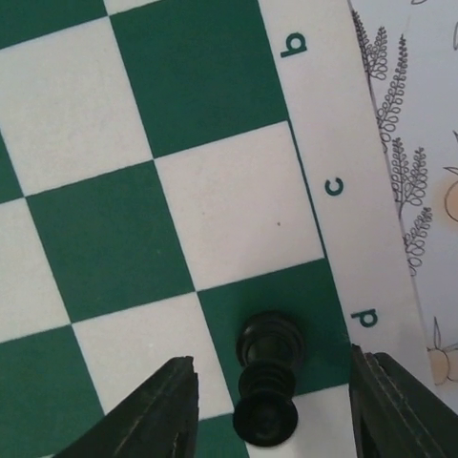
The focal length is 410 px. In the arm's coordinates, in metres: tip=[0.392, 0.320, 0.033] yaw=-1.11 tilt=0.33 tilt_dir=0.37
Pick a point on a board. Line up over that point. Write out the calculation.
Board: at (131, 188)
Spot straight below the gripper: (283, 378)
Error right in the image: about -0.039 m
Error up in the image: about 0.044 m
Image right, in the arm's axes = (cos(yaw), sin(yaw)) = (cos(-1.11), sin(-1.11)) = (0.445, -0.896)
Image up, in the arm's axes = (-sin(yaw), cos(yaw)) = (0.896, 0.445)
Move = error right * image right + error up * image up = -0.039 * (0.445, -0.896) + 0.044 * (0.896, 0.445) = (0.022, 0.055) m
Target = tip + move = (0.392, 0.320) + (0.022, 0.055) = (0.414, 0.375) m
Length of the move = sqrt(0.022^2 + 0.055^2) = 0.059 m
Lined up before the move (within 0.02 m)? 0.059 >= 0.02, so no
